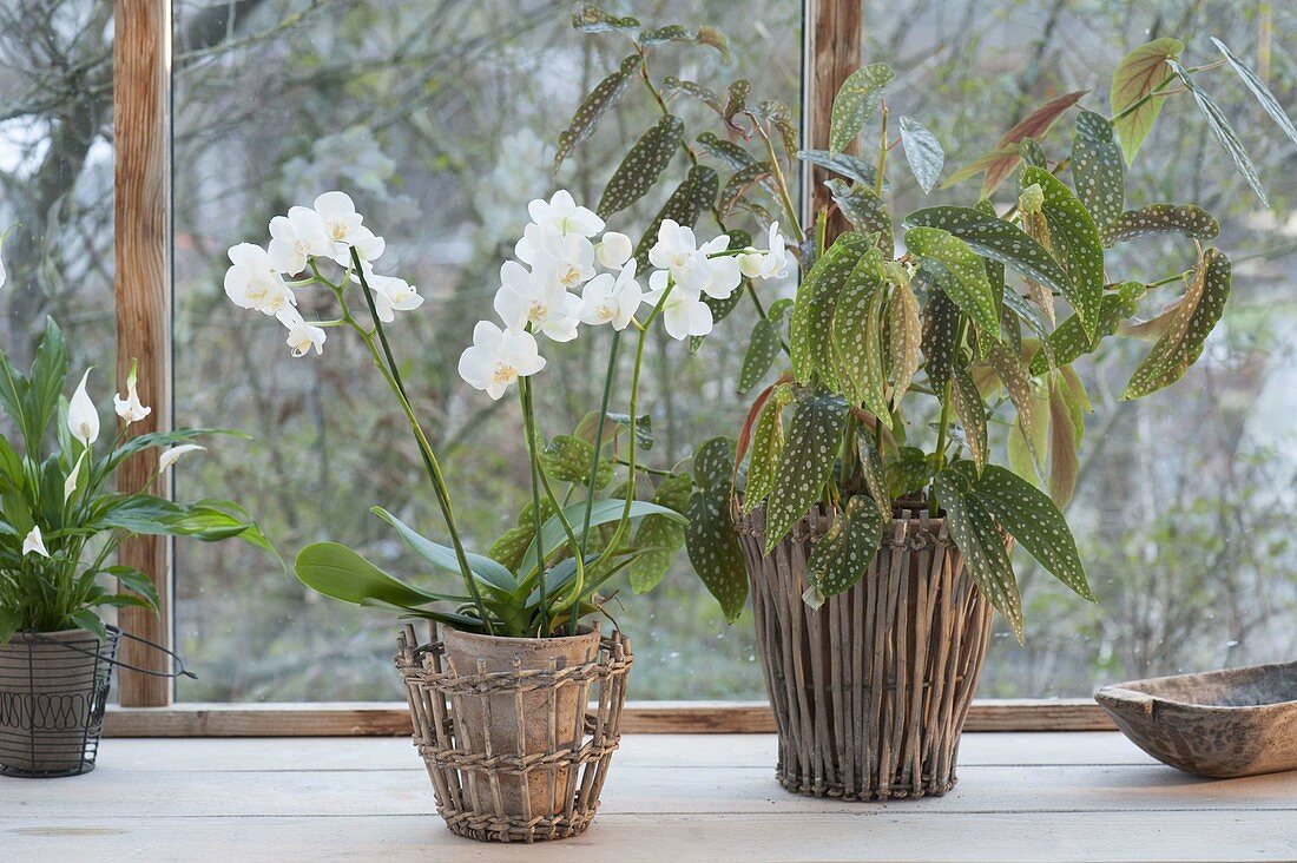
1. What depth would a depth sensor at the camera report for the plant pot at (869, 659)?
~160 centimetres.
2. Measure the green leaf at (1073, 243) to the plant pot at (869, 659), straight line.
~38 centimetres.
3. Quick one: depth of the green leaf at (1073, 243)?
~151 centimetres.
